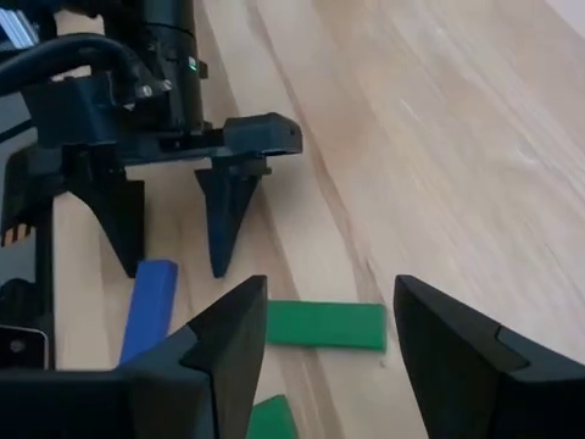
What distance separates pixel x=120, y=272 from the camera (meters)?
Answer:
0.293
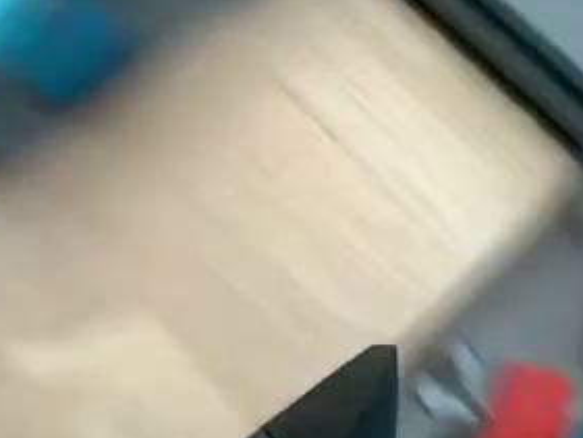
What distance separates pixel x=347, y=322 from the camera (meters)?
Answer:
0.242
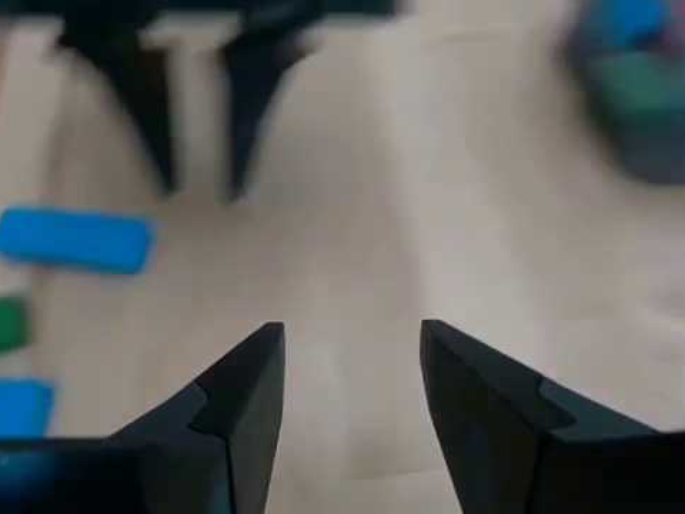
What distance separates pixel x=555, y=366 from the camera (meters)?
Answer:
0.215
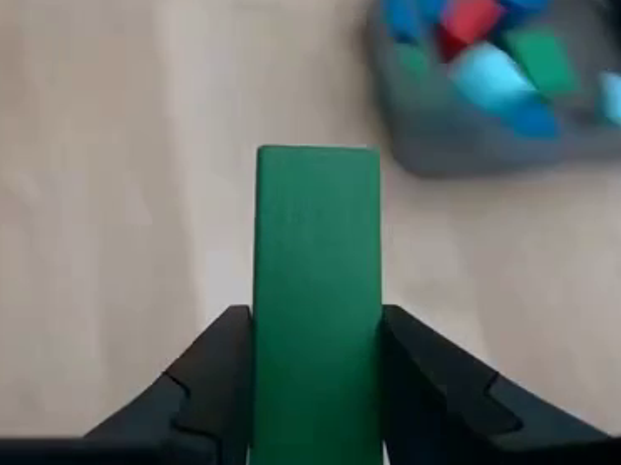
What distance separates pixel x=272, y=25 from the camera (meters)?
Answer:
0.323
